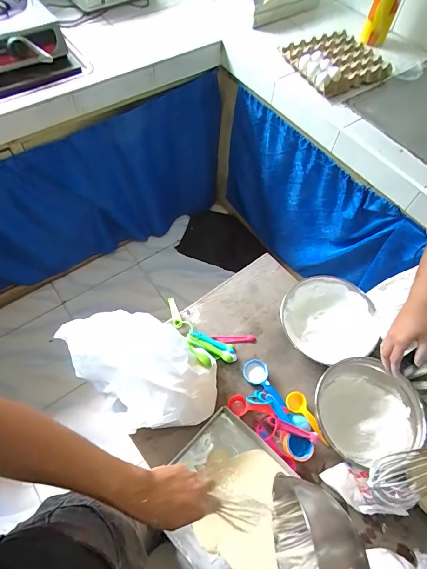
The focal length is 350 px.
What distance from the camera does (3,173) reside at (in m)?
1.142

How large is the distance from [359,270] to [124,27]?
4.120 feet

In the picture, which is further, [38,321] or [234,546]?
[38,321]

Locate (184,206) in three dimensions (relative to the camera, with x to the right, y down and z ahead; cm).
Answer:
(-15.8, -42.6, 188.8)

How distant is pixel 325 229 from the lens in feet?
4.532

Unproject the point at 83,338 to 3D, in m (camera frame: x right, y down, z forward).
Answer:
(-0.293, 0.121, 0.783)

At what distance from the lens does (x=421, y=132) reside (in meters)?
1.211

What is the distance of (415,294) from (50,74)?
3.845 ft

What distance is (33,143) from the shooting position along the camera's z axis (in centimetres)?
111.9

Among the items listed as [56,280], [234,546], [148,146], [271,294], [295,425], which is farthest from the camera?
[56,280]

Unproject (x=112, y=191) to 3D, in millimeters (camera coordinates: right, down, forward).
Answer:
(-445, -408, 1529)

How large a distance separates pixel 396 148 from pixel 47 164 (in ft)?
3.716

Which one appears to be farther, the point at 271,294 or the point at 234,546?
the point at 271,294

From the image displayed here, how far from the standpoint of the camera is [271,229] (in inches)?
66.65

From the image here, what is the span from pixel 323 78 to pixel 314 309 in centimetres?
76.2

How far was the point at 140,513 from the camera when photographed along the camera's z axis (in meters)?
0.468

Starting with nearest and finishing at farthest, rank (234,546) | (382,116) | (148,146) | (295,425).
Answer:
(234,546)
(295,425)
(382,116)
(148,146)

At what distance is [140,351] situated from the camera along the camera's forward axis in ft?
2.514

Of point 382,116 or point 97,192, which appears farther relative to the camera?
point 97,192

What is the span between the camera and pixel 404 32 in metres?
1.385

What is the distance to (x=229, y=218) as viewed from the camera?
1.897 m

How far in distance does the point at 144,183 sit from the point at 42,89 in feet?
2.025

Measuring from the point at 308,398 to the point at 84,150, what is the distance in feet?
3.664
